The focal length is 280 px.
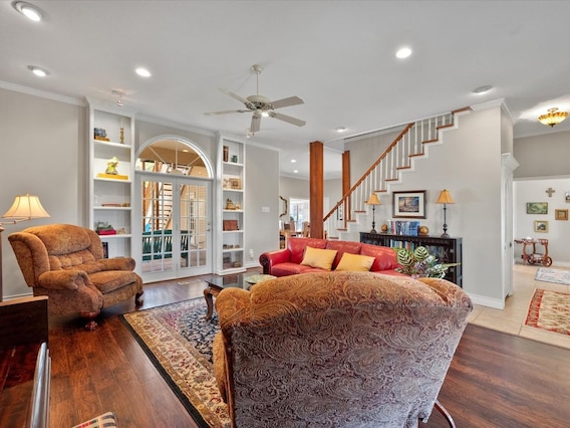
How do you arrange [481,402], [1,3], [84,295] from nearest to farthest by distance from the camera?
[481,402] → [1,3] → [84,295]

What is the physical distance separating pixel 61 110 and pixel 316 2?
13.3ft

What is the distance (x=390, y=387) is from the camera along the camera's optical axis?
108 centimetres

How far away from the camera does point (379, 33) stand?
100 inches

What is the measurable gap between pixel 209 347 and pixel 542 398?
263 centimetres

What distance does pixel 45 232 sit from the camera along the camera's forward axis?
3.44m

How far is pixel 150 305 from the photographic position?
3.84m

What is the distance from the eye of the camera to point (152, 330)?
3063mm

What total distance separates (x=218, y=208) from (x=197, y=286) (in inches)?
65.8

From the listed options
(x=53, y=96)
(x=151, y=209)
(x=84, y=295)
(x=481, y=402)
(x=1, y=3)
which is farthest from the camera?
(x=151, y=209)

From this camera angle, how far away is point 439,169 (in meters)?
4.51

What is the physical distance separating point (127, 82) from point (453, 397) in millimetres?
4651

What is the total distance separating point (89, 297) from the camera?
10.2ft

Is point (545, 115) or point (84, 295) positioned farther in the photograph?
point (545, 115)

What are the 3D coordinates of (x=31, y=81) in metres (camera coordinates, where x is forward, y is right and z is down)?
(3.73, -3.25, -1.70)

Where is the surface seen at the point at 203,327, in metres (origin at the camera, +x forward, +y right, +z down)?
(3.15, -0.90, 1.25)

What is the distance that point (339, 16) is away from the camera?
235cm

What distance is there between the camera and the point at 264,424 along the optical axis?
3.46 ft

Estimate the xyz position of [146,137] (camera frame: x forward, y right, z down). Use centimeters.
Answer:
(503, -243, -135)

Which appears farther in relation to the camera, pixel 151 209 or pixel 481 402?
pixel 151 209

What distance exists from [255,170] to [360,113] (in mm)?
2808

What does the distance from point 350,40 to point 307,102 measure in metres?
1.52
